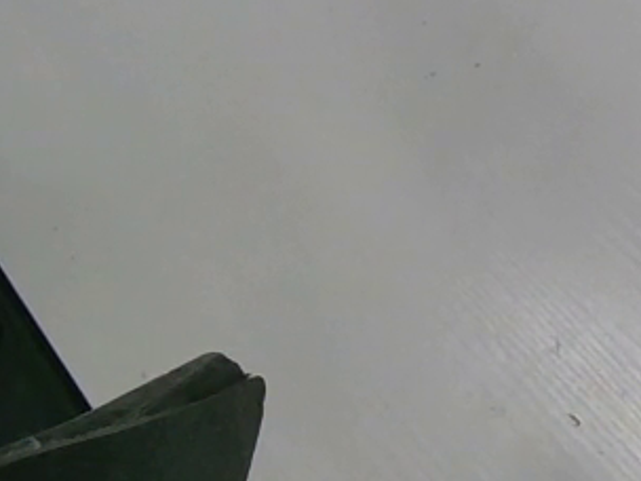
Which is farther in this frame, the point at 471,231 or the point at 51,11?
the point at 51,11

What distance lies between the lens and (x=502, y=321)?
27.7 cm

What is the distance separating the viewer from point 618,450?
24.7 centimetres

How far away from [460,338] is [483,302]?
0.55 inches

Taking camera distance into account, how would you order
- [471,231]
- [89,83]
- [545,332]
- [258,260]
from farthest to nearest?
[89,83], [258,260], [471,231], [545,332]

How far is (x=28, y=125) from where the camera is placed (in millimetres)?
452

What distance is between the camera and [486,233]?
11.23 inches

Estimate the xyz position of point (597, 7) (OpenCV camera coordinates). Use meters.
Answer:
(0.085, -0.072, 0.270)

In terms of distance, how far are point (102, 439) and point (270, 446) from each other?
22.9cm

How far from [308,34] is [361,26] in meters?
0.024

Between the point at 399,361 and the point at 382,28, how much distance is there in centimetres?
11.7

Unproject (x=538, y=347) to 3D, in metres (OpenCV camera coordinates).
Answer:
(0.066, 0.032, 0.268)

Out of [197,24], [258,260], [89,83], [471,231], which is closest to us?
[471,231]

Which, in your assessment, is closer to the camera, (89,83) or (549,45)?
(549,45)

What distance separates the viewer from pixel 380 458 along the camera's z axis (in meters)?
0.300

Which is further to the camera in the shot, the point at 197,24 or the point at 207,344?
the point at 197,24

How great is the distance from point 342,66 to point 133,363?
14.6 centimetres

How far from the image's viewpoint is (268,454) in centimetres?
33.2

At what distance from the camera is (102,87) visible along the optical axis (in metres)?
0.421

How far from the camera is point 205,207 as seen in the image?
0.370 meters

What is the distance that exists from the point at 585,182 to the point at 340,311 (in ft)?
0.324

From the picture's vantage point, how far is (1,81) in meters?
0.471

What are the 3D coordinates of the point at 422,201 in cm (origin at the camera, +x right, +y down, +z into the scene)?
(3.5, -1.3, 30.3)
